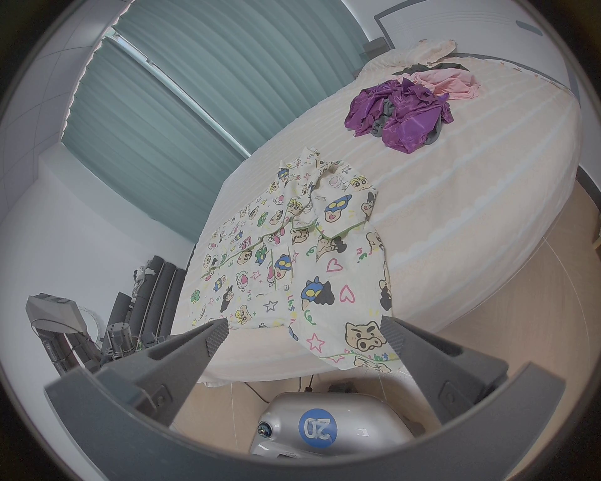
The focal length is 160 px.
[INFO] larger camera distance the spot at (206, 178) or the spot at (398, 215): The spot at (206, 178).
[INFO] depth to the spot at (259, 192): 612mm.
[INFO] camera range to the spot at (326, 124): 621mm.
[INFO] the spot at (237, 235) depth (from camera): 514mm.
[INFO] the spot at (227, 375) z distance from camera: 320mm.
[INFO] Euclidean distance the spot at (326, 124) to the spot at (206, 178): 1658mm.
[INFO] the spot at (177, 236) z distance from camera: 2128mm.
